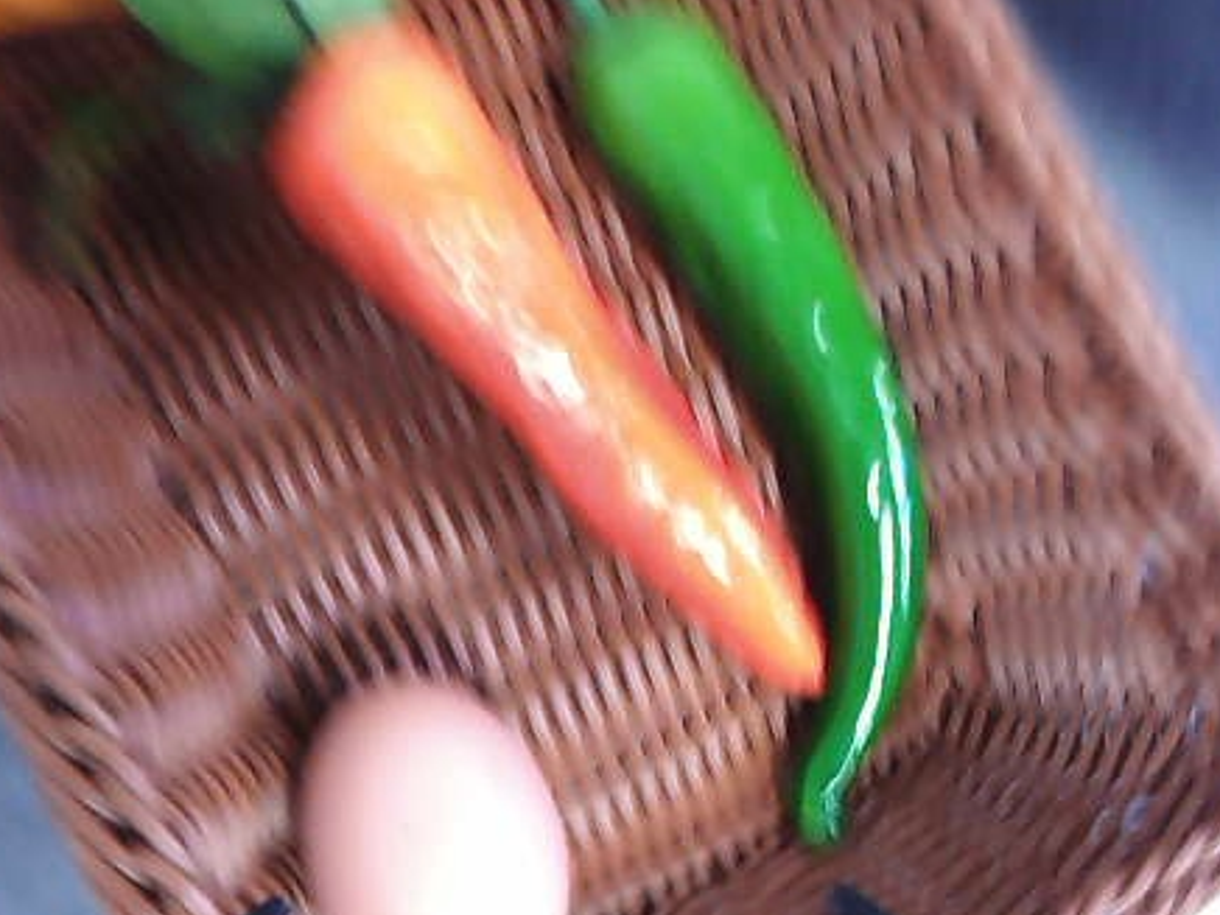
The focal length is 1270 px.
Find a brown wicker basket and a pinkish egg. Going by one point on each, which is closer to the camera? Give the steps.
Brown wicker basket: pixel (15, 510), depth ~ 18.9 cm
Pinkish egg: pixel (435, 852), depth ~ 21.0 cm
Compare the depths: 18.9 < 21.0
Answer: brown wicker basket
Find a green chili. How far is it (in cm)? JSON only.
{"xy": [796, 342], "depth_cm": 23.8}
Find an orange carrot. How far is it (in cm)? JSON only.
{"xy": [544, 342], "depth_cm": 22.9}
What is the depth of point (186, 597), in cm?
22.8
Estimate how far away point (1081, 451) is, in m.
0.24
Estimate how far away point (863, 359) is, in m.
0.24
